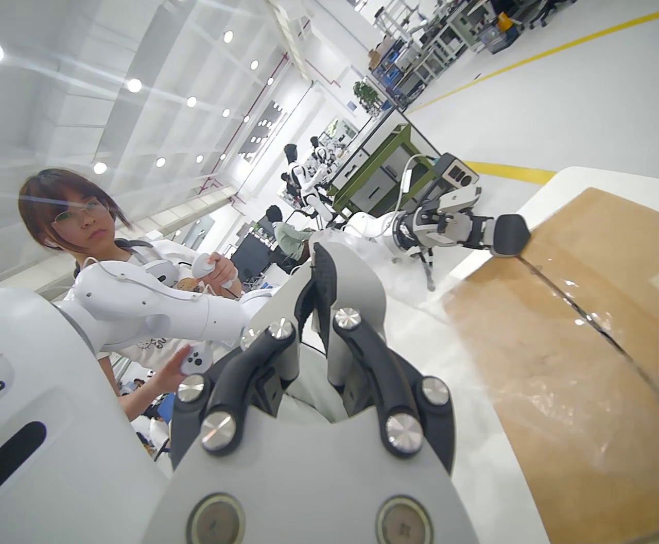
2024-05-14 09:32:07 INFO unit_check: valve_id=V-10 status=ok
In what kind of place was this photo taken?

It was taken in a large, bright indoor robotics lab or workshop.

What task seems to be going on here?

Someone seems to be operating a robot with handheld controllers, with a taped cardboard box in front of it.

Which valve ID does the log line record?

V-10

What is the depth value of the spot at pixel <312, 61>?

5836 mm

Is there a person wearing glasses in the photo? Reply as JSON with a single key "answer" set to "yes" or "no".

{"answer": "yes"}

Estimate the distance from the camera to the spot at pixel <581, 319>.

214 mm

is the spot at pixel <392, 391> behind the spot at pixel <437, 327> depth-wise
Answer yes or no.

no

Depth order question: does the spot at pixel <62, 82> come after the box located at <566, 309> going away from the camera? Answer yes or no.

yes

